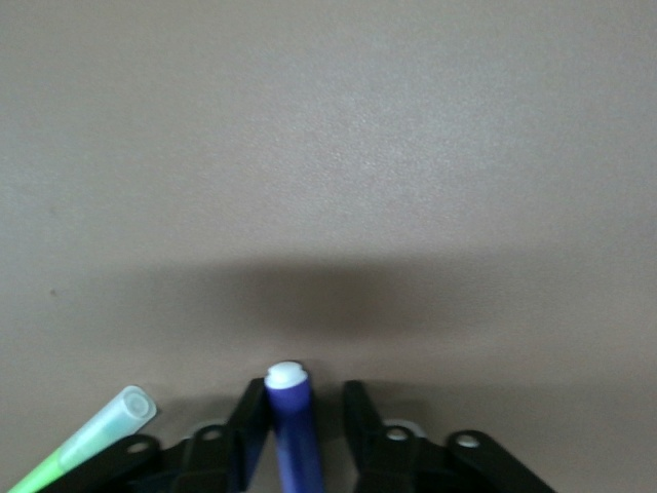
The distance of the dark purple pen at (294,422) from the lime green pen at (99,438) is about 0.078 m.
Measured point to point, point (235,48) and point (180,150) are 0.042 m apart.
The dark purple pen at (294,422) sits 0.139 m from the camera.
The camera depth at point (516,148) is 0.141 m.
The camera sees point (476,192) at a depth of 0.143 m.
